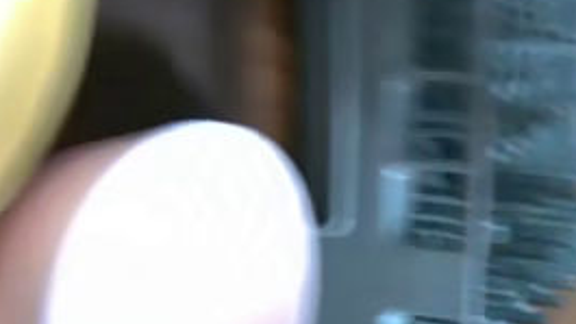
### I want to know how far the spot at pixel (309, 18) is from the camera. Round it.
13 in

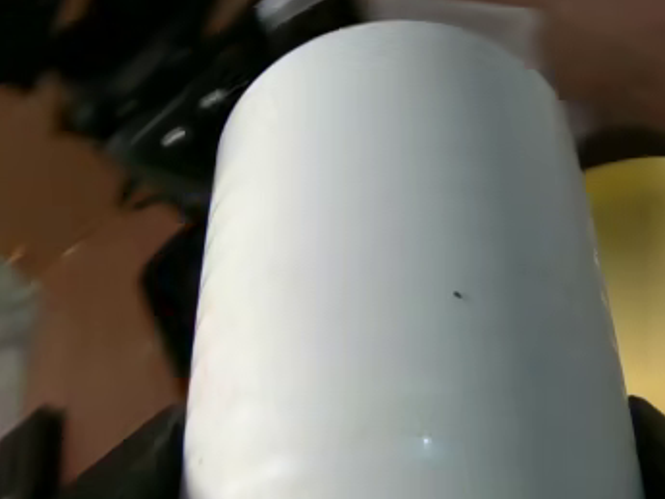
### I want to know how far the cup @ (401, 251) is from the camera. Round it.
3 in

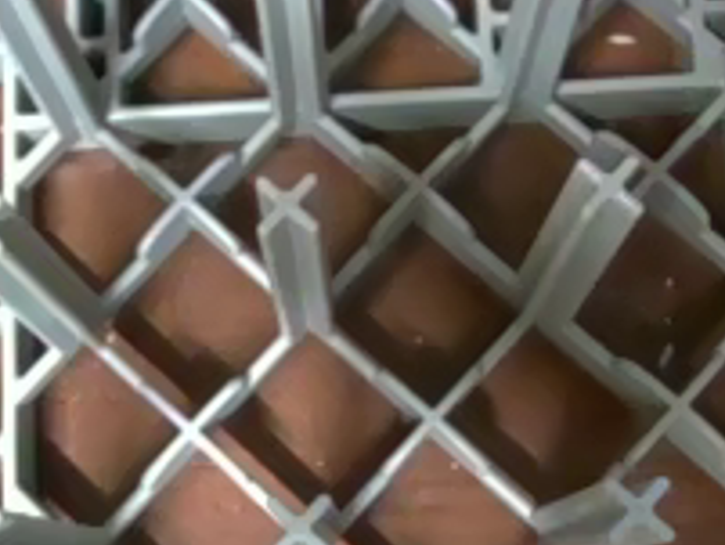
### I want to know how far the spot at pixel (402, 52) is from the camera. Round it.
12 in

